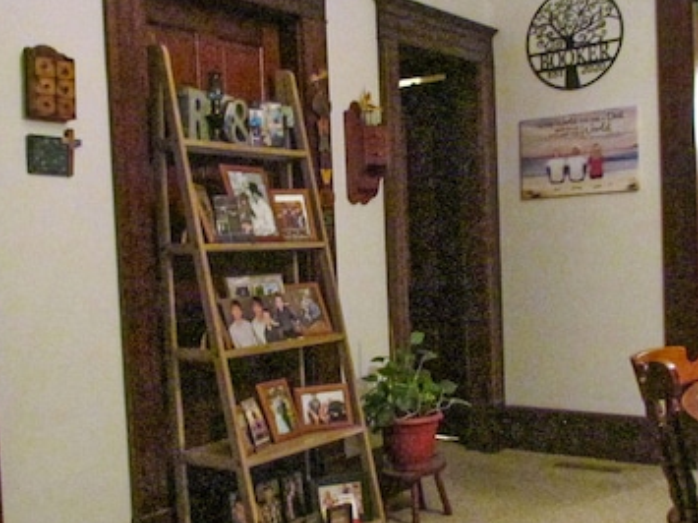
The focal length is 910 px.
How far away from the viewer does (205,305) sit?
9.34 ft

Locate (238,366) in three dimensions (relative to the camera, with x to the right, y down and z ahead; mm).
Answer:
(-409, 391, 3338)

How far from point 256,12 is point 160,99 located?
737 mm

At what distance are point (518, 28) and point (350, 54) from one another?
4.01 feet

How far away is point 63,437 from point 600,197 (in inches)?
113

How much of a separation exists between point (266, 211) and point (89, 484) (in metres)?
1.09

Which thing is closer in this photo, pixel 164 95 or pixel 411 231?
pixel 164 95

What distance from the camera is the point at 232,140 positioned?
10.3 ft

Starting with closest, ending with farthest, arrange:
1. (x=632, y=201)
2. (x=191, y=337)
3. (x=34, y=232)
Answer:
(x=34, y=232), (x=191, y=337), (x=632, y=201)

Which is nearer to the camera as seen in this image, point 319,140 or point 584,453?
point 319,140

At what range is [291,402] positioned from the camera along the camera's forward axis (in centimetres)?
316

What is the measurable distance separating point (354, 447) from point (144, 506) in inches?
43.9

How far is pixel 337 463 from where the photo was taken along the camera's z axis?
11.8 feet

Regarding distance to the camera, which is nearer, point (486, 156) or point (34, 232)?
point (34, 232)

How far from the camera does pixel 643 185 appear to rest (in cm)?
437

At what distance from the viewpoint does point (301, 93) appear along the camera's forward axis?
360cm

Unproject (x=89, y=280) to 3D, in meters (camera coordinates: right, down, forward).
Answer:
(-0.80, 0.06, 2.76)

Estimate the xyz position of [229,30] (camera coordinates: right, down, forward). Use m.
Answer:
(-0.45, -0.87, 3.45)

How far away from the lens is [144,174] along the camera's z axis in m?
2.95

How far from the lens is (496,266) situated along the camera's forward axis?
475cm

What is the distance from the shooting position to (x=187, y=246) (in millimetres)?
2885

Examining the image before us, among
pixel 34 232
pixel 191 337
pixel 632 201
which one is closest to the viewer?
pixel 34 232

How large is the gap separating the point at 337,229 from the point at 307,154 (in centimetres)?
49
